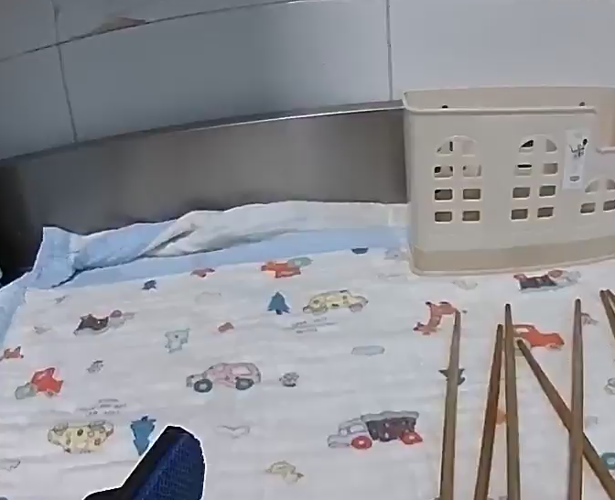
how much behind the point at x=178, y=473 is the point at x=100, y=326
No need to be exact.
Roughly 35cm.
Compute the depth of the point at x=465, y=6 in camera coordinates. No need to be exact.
Roughly 49cm.
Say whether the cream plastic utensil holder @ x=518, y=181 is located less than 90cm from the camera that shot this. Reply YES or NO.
YES.
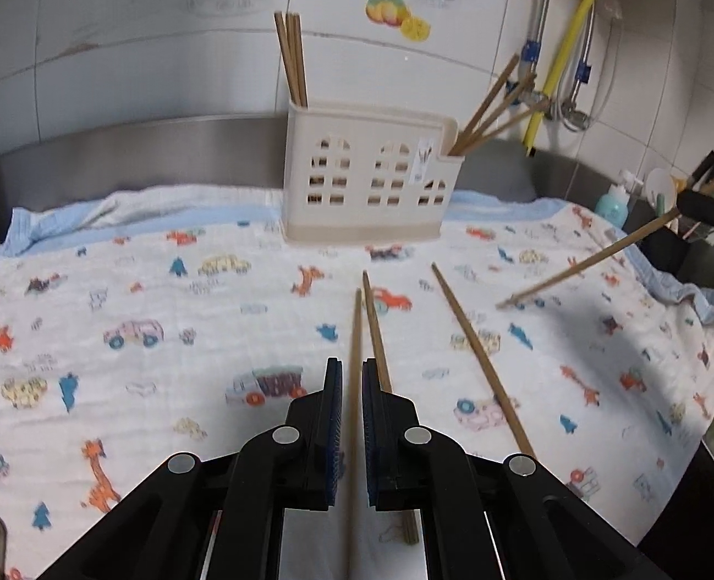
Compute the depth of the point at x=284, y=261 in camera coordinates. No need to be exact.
Roughly 32cm.
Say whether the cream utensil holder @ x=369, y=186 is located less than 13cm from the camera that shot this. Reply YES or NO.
NO.
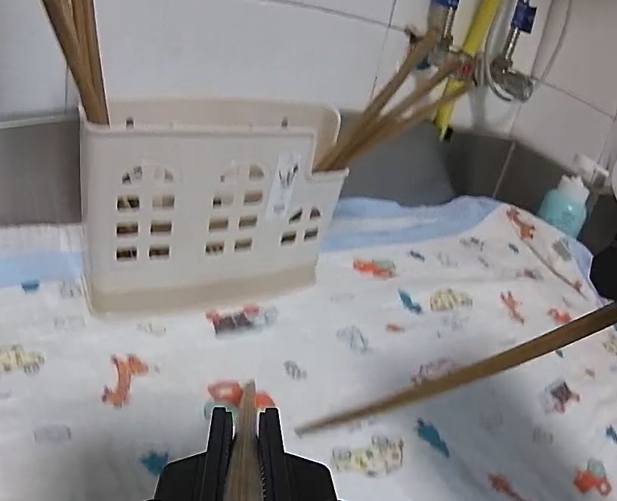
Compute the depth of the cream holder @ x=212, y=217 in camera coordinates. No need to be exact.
Roughly 31cm.
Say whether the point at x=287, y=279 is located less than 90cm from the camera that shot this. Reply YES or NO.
YES.
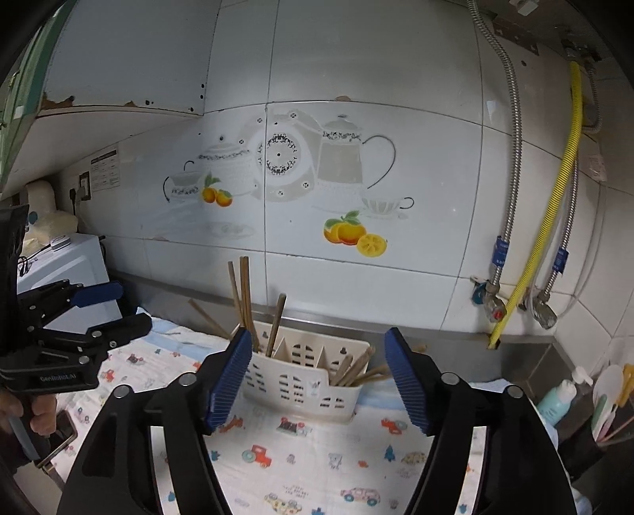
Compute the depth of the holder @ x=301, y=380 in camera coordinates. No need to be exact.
Roughly 30cm.
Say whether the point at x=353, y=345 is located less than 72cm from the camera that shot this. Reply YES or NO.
YES.
